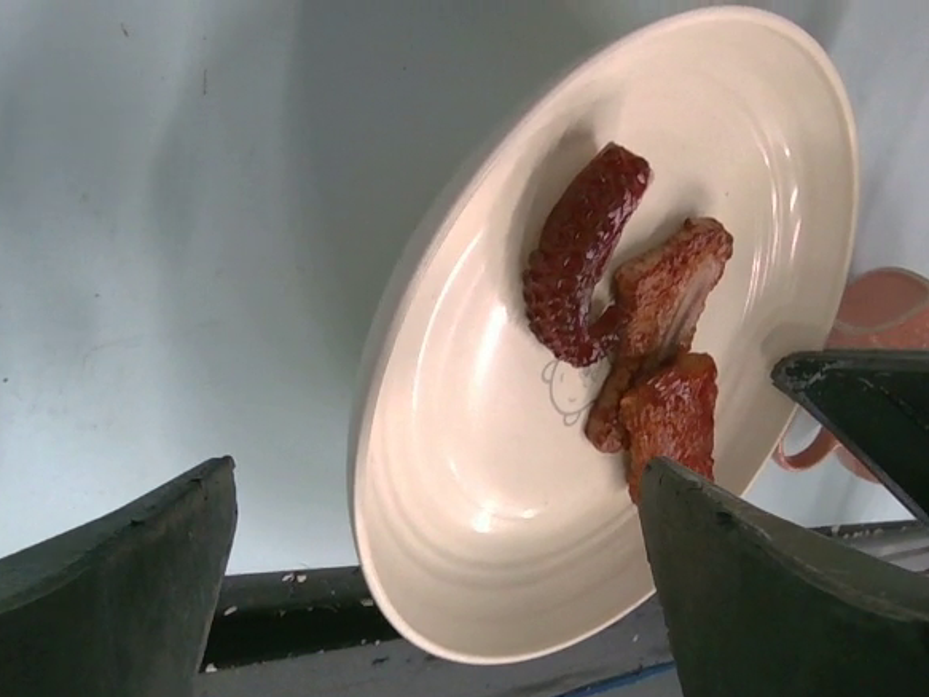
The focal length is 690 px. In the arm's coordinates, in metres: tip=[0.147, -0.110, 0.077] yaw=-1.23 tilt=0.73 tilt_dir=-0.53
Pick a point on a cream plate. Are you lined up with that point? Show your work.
Cream plate: pixel (496, 525)
Where the gripper would land if lowered straight down: (375, 423)
Offset right in the picture ≈ 0.045 m
Offset up in the picture ≈ -0.053 m
Picture right, in the arm's axes = (cos(yaw), sin(yaw)) = (cos(-1.23), sin(-1.23)) = (0.334, -0.942)
Picture up, in the arm's axes = (-sin(yaw), cos(yaw)) = (0.942, 0.334)
Move = offset right · picture right + offset up · picture up = 0.045 · (0.334, -0.942) + (-0.053) · (0.942, 0.334) = (-0.035, -0.060) m
Target = tip + move = (0.147, -0.110) + (-0.035, -0.060) = (0.112, -0.170) m
Distance to move = √((-0.035)² + (-0.060)²) = 0.069 m
Lined up (within 0.02 m)? 0.069 ≥ 0.02, so no
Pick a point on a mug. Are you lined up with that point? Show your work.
Mug: pixel (896, 315)
Where the gripper would land if lowered straight down: (375, 423)
Offset right in the picture ≈ 0.302 m
Offset up in the picture ≈ -0.032 m (measured in the arm's xy plane; from this camera angle, the point appears above the landing spot)
Picture right, in the arm's axes = (cos(yaw), sin(yaw)) = (cos(-1.23), sin(-1.23)) = (0.334, -0.942)
Picture up, in the arm's axes = (-sin(yaw), cos(yaw)) = (0.942, 0.334)
Move = offset right · picture right + offset up · picture up = 0.302 · (0.334, -0.942) + (-0.032) · (0.942, 0.334) = (0.071, -0.295) m
Target = tip + move = (0.147, -0.110) + (0.071, -0.295) = (0.218, -0.405) m
Distance to move = √(0.071² + (-0.295)²) = 0.303 m
Lined up (within 0.02 m)? 0.303 ≥ 0.02, so no
